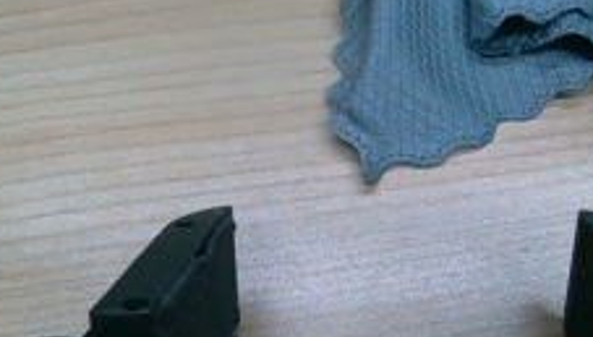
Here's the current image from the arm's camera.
1. Pick the farther one: point (113, 252) or point (116, 82).
point (116, 82)
2. The grey cloth located at (578, 22) — depth? Measure in cm.
13.3 centimeters
3. What depth would a depth sensor at the camera report for point (158, 207)? Measure in cm.
12.1 centimeters
4. I'd like the distance from the camera to point (395, 158). Measure in cm.
12.1 centimeters
5. 20 centimeters — is point (254, 171) closer than that to the camera?
yep
6. How far away from the viewer does point (327, 90) sit? Measure in cm.
13.5 centimeters
7. how far between the grey cloth located at (578, 22) and point (158, 207)
Measure in cm.
10.6 centimeters
8. Looking at this photo, what's the depth of point (534, 124)? Measure in cm.
12.6 centimeters
